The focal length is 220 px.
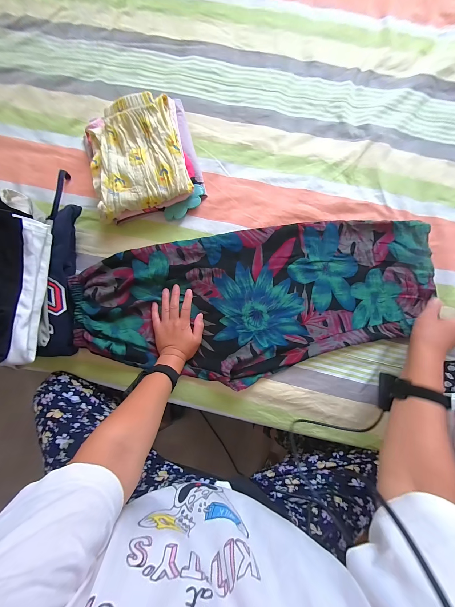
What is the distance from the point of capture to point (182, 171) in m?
0.466

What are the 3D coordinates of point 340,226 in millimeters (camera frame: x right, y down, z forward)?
(251, -172, 485)

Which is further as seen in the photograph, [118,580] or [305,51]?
[305,51]

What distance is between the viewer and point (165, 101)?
1.546ft

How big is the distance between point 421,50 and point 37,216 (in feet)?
3.136

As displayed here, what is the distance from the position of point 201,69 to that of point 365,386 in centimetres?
84.3

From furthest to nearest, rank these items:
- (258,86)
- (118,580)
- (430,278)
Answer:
(258,86) → (430,278) → (118,580)

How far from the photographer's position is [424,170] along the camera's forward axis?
49.4 cm

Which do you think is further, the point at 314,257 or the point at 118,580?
the point at 314,257

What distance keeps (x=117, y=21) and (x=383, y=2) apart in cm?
65.9

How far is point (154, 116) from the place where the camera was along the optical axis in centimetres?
45.9

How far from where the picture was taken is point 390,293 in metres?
0.479

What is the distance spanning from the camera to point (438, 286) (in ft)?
1.558

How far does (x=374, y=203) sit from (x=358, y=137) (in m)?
0.163

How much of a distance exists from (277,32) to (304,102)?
0.620 feet

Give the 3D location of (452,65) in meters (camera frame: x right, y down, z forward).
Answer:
(0.509, -0.538, 0.494)

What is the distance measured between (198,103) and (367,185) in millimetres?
449

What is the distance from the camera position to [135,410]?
332 mm

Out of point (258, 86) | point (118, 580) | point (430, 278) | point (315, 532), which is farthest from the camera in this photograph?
point (258, 86)

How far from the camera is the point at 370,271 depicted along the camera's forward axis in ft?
1.592

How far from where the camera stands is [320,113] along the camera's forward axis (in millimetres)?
516

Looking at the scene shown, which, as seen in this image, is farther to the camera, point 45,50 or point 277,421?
point 45,50

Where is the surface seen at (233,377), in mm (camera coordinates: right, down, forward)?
(14, 162, 479)
